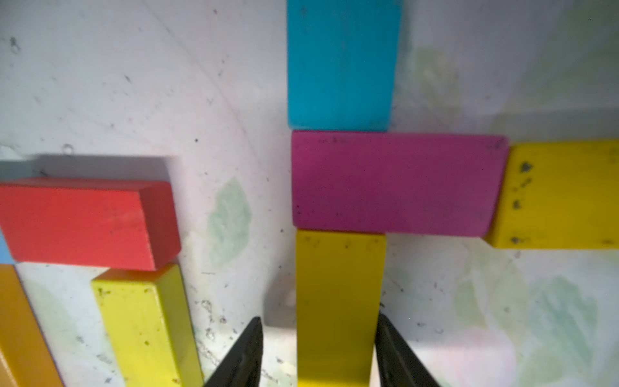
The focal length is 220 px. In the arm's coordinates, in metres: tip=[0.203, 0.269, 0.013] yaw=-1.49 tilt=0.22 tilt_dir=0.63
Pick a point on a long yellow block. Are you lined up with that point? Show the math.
Long yellow block: at (340, 295)
Spot straight below the gripper: (312, 322)
Offset right in the image ≈ 0.011 m
Offset up in the image ≈ 0.024 m
Image right, in the arm's axes = (cos(yaw), sin(yaw)) = (cos(-1.49), sin(-1.49)) = (0.081, -0.997)
Image up, in the arm's axes = (-sin(yaw), cos(yaw)) = (0.997, 0.081)
Move = offset right × image right + offset up × image up = 0.011 × (0.081, -0.997) + 0.024 × (0.997, 0.081) = (0.025, -0.009) m
Target = tip + move = (0.203, 0.269) + (0.025, -0.009) = (0.228, 0.260) m
Length of the move = √(0.025² + (-0.009)²) = 0.027 m
Lined up (within 0.02 m)? 0.027 ≥ 0.02, so no
